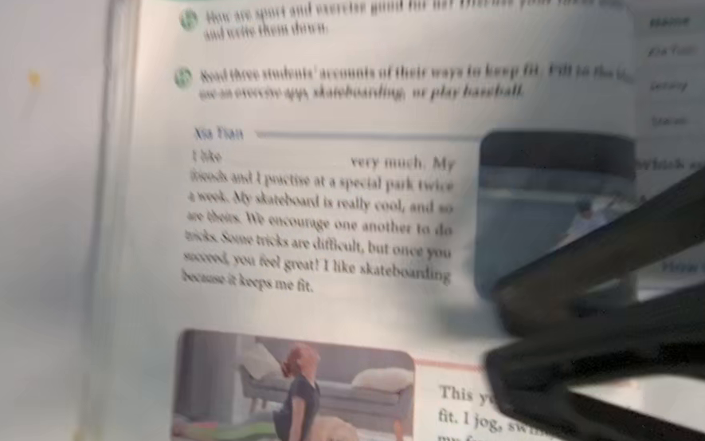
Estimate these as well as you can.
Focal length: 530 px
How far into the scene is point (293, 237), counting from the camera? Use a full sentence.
The range from the camera to point (293, 237) is 17.2 centimeters.

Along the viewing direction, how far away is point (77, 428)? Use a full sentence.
Point (77, 428) lies at roughly 16.6 centimeters from the camera.

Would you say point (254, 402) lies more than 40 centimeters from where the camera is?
nope

